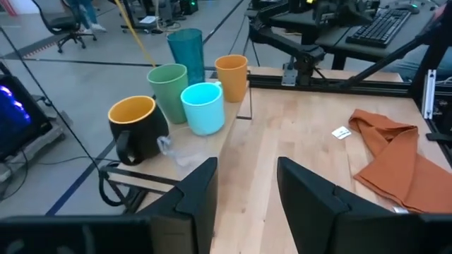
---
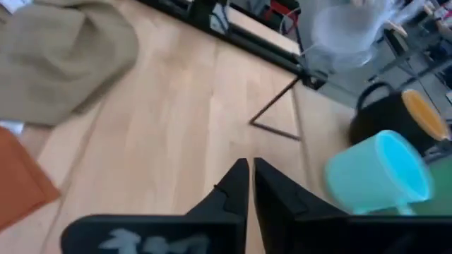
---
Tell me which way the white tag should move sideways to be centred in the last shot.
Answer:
right
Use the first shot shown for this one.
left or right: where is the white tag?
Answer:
right
